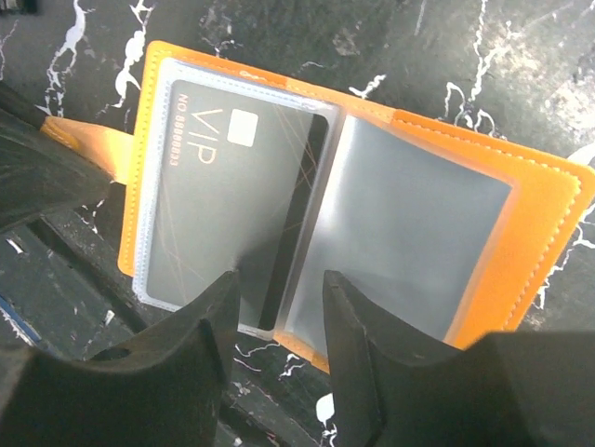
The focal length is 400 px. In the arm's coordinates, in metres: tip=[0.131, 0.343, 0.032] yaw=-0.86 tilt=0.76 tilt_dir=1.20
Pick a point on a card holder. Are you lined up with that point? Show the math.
Card holder: pixel (437, 209)
Spot straight below the gripper: (284, 276)
Offset right in the picture ~ 0.052 m
Offset up in the picture ~ 0.029 m
Picture right, in the arm's axes = (cos(yaw), sin(yaw)) = (cos(-0.86), sin(-0.86)) = (0.652, -0.758)
Picture up, in the arm's axes = (-sin(yaw), cos(yaw)) = (0.758, 0.652)
Move = offset right * picture right + offset up * picture up = 0.052 * (0.652, -0.758) + 0.029 * (0.758, 0.652) = (0.056, -0.021) m
Target = tip + move = (0.131, 0.343) + (0.056, -0.021) = (0.187, 0.322) m
Length of the move = sqrt(0.056**2 + (-0.021)**2) = 0.060 m
Lined up (within 0.02 m)? 0.060 >= 0.02, so no
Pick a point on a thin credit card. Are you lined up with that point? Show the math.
Thin credit card: pixel (243, 148)
Spot straight below the gripper: (284, 276)
Offset right in the picture ~ -0.013 m
Offset up in the picture ~ 0.047 m
Picture right, in the arm's axes = (cos(yaw), sin(yaw)) = (cos(-0.86), sin(-0.86)) = (0.652, -0.758)
Picture up, in the arm's axes = (-sin(yaw), cos(yaw)) = (0.758, 0.652)
Move = offset right * picture right + offset up * picture up = -0.013 * (0.652, -0.758) + 0.047 * (0.758, 0.652) = (0.027, 0.040) m
Target = tip + move = (0.131, 0.343) + (0.027, 0.040) = (0.158, 0.383) m
Length of the move = sqrt(0.027**2 + 0.040**2) = 0.048 m
Lined up (within 0.02 m)? 0.048 >= 0.02, so no
